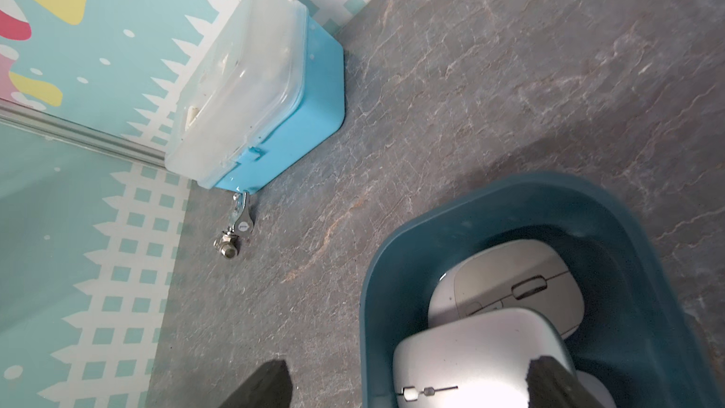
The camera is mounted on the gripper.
Input: Say someone nudges the dark teal storage box at 632,344 straight away from the middle of the picture. Would it slide left or right?
Output: right
Input: In a per-half count of items, which half's total, right or left, does the dark teal storage box at 632,344 not add to?
Output: left
